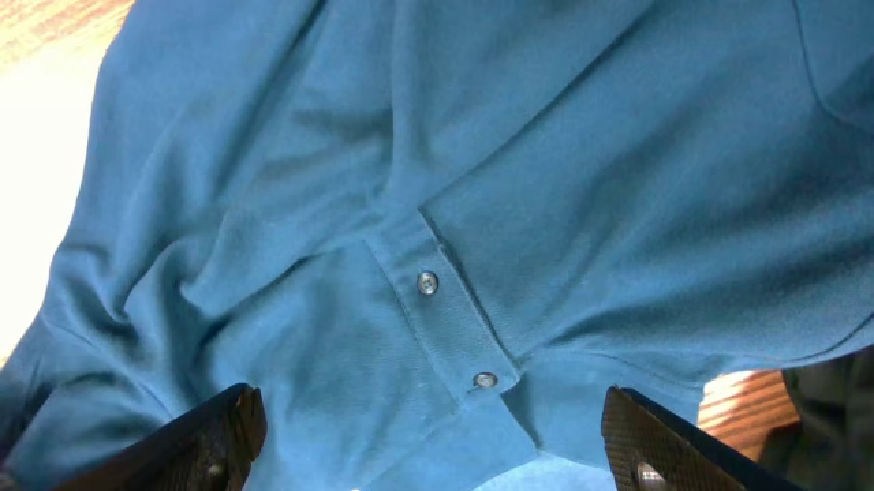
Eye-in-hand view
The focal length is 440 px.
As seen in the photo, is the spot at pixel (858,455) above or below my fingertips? In the photo, the spot at pixel (858,455) is below the fingertips.
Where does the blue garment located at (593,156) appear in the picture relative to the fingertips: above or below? In the picture, the blue garment located at (593,156) is above the fingertips.
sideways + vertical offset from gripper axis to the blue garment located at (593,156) The offset is 7.6 centimetres to the right and 2.1 centimetres up.
